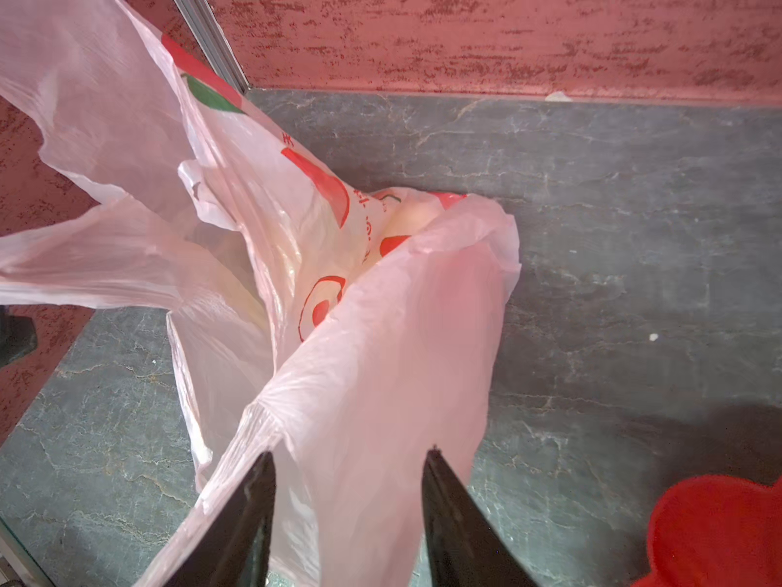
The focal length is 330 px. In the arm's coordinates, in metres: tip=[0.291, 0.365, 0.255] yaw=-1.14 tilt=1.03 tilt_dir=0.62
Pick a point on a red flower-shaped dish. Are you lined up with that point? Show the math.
Red flower-shaped dish: at (732, 530)
Spot straight below the gripper: (422, 485)
Gap right in the image ~ 0.196 m
Gap up in the image ~ -0.026 m
Image right, in the arm's axes = (cos(yaw), sin(yaw)) = (cos(-1.14), sin(-1.14)) = (0.418, -0.909)
Image up, in the arm's axes = (-sin(yaw), cos(yaw)) = (0.909, 0.418)
Move = gap right * image right + gap up * image up = 0.196 * (0.418, -0.909) + (-0.026) * (0.909, 0.418) = (0.058, -0.189) m
New position = tip + move = (0.291, 0.365) + (0.058, -0.189) = (0.349, 0.176) m
Distance to move = sqrt(0.058**2 + (-0.189)**2) = 0.198 m
Lined up (within 0.02 m)? 0.198 >= 0.02, so no
